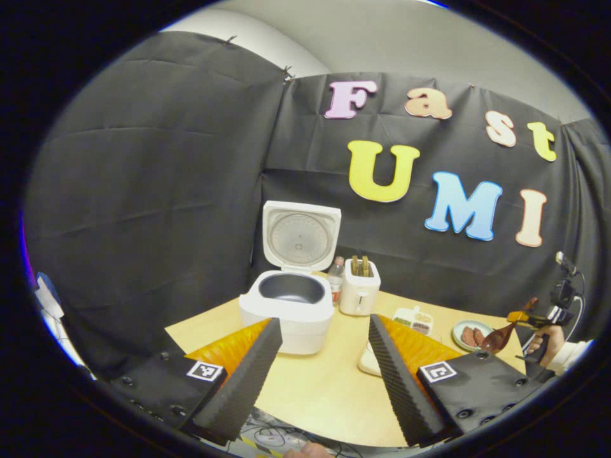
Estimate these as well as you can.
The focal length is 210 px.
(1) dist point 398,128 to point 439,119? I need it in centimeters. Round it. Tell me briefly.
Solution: The segment joining point 398,128 and point 439,119 has a length of 25 centimeters.
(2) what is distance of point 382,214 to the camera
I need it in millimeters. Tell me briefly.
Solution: Measured from the camera, point 382,214 is 1000 millimeters away.
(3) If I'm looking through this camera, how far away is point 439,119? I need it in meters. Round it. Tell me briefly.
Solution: In this image, the depth of point 439,119 is roughly 0.74 meters.
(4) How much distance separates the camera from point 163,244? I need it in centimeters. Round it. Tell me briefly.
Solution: Looking through the camera, point 163,244 is about 85 centimeters away.
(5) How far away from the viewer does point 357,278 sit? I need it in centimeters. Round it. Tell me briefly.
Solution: Seen from the camera, point 357,278 lies at a depth of 77 centimeters.
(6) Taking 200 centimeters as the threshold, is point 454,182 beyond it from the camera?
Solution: No
